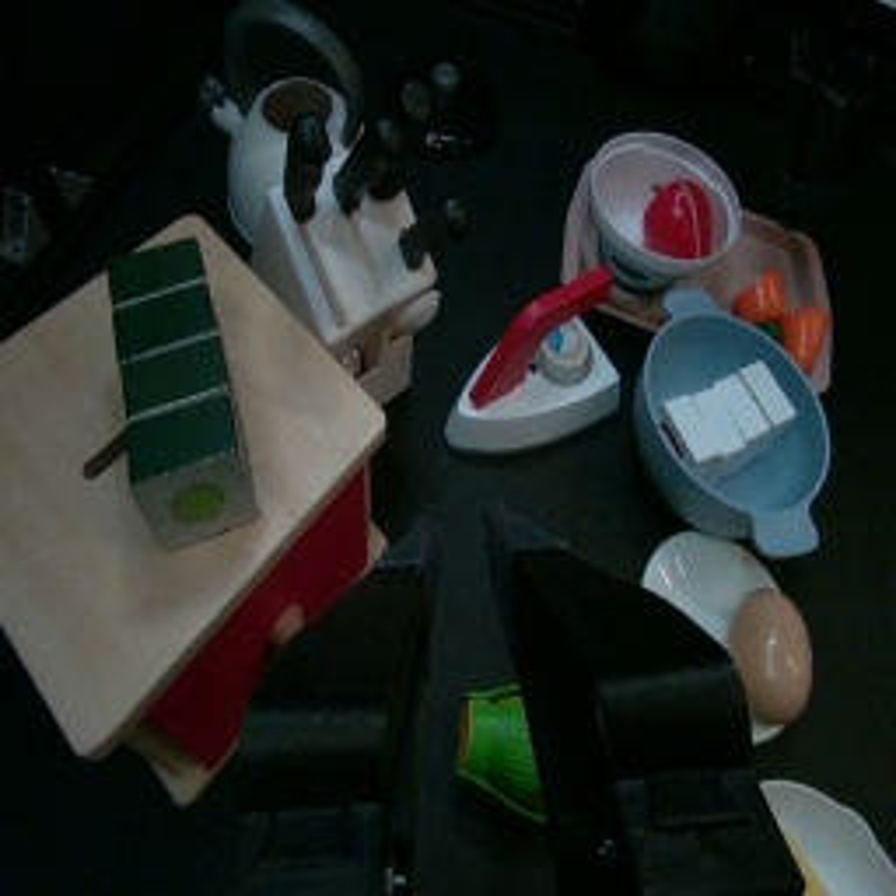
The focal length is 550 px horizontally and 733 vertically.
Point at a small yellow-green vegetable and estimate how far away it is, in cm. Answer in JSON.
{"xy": [502, 733], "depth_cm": 26.3}
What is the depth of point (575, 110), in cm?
54.7
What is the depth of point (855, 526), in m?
0.359
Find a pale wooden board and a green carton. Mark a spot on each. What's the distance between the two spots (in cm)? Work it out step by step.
Pale wooden board: pixel (85, 589), depth ≈ 21.0 cm
Green carton: pixel (169, 386), depth ≈ 20.2 cm
Difference across the image ≈ 6.9 cm
Depth difference = 21.0 - 20.2 = 0.8 cm
Total distance = sqrt(difference across the image^2 + depth difference^2) = sqrt(6.9^2 + 0.8^2) = 6.9 cm
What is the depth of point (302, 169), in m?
0.222
